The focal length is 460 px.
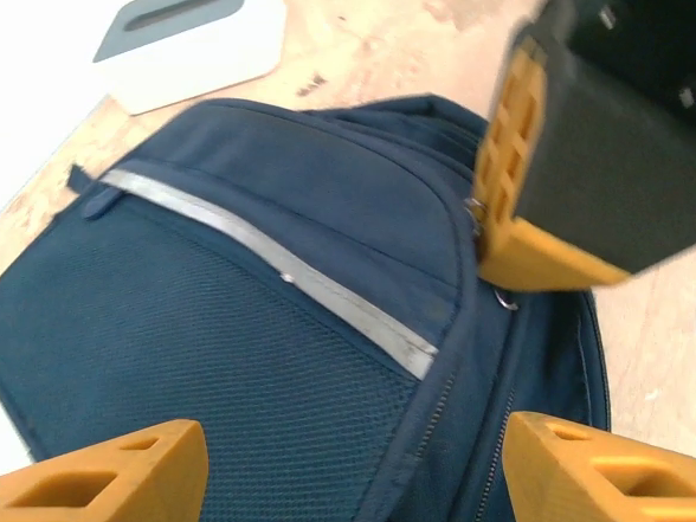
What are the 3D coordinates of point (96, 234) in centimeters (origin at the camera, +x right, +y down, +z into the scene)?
(-12.6, -1.3, 23.0)

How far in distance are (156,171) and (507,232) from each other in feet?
0.56

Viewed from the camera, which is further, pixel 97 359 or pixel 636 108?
pixel 97 359

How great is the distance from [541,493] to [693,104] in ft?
0.28

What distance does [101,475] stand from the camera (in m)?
0.07

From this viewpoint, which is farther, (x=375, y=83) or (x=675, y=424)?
(x=375, y=83)

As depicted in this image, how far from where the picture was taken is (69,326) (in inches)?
7.84

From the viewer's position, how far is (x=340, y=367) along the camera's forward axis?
0.443ft

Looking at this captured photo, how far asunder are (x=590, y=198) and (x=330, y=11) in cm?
44.3

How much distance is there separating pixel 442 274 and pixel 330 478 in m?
0.06

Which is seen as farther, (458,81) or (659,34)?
(458,81)

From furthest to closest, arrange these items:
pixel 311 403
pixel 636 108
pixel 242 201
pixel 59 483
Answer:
1. pixel 242 201
2. pixel 311 403
3. pixel 636 108
4. pixel 59 483

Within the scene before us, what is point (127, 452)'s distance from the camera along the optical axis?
7.5cm

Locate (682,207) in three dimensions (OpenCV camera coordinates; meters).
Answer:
(0.076, -0.012, 0.104)

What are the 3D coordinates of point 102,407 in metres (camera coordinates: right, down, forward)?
(-0.090, 0.054, 0.167)

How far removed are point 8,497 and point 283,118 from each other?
6.22 inches

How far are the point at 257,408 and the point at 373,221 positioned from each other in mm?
69

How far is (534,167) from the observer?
0.10 m

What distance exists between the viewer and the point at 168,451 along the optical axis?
76mm

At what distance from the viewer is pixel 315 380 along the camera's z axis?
0.14m

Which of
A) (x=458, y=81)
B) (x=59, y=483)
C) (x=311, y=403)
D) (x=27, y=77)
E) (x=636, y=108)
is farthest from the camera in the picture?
(x=27, y=77)

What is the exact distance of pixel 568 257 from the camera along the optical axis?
0.12 metres

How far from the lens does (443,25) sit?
0.40 metres
